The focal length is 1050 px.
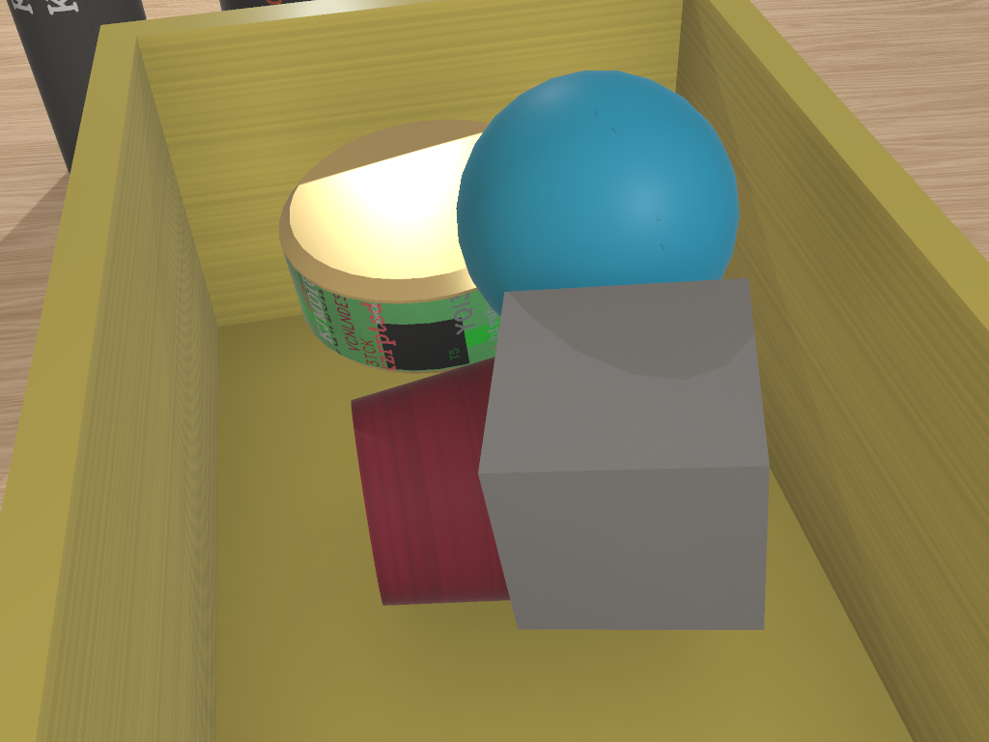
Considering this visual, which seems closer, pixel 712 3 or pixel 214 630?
pixel 214 630

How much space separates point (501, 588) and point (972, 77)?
414 millimetres

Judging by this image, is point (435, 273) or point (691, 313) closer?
point (691, 313)

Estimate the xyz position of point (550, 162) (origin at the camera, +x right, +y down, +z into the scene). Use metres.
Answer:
(0.012, -0.044, 0.222)

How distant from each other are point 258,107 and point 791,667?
239mm

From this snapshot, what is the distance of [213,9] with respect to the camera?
636 mm

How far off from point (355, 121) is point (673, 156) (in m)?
0.165

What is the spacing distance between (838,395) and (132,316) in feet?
0.600

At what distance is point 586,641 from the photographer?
29.5 centimetres

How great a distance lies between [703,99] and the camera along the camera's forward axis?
1.138ft

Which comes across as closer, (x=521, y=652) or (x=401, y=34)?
(x=521, y=652)

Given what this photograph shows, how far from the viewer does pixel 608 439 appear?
188mm

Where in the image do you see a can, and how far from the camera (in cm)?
[389, 251], 28.4 cm

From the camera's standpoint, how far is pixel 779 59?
11.70 inches

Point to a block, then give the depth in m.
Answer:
(629,458), 0.184 m

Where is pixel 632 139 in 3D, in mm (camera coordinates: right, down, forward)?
(29, -49, 221)

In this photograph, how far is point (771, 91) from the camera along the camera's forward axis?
293 millimetres

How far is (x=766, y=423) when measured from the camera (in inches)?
13.26

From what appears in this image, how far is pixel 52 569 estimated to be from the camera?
0.174 metres
